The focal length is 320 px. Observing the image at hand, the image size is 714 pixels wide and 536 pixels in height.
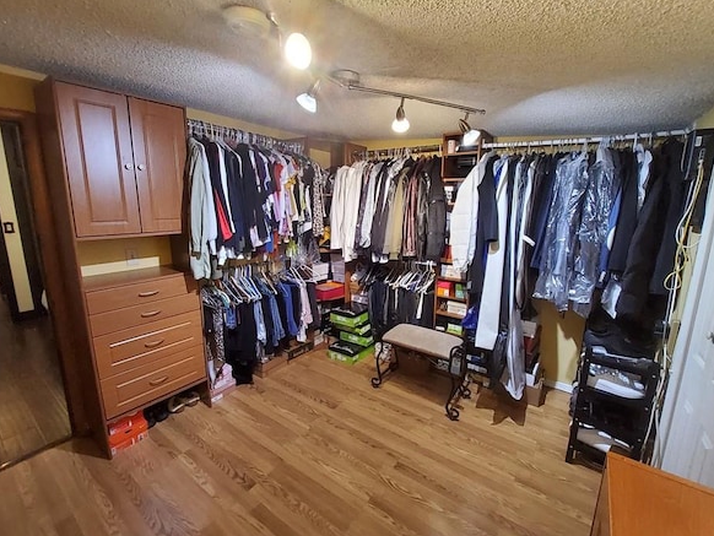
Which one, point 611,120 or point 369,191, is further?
point 369,191

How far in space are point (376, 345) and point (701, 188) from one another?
2590 mm

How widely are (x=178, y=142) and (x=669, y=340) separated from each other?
10.4 feet

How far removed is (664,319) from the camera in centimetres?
182

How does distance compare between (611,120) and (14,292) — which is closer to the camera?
(611,120)

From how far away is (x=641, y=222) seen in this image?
171cm

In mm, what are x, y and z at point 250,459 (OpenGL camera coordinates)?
(-621, -1128, -1930)

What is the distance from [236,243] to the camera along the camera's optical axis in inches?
88.9

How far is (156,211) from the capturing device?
2001mm

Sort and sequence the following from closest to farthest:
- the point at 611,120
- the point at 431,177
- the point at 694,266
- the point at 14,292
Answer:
the point at 694,266 < the point at 611,120 < the point at 431,177 < the point at 14,292

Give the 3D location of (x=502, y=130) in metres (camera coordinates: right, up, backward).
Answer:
(1.14, 1.08, -2.42)

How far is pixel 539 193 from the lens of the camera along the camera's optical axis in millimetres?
2090

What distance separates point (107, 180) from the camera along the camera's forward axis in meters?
1.79

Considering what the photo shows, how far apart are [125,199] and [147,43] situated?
0.90 meters

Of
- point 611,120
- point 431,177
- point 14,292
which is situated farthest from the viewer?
point 14,292

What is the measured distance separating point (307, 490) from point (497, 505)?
3.24 feet

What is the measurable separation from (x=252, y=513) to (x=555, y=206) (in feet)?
8.02

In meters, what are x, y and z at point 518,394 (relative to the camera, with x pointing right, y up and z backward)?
(1.15, -0.89, -2.22)

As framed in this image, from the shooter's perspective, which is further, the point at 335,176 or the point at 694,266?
the point at 335,176

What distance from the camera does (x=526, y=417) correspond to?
7.49 ft

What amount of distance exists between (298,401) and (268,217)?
1418 millimetres

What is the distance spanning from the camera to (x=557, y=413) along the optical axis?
233 cm

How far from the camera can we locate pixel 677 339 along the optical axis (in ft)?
5.42
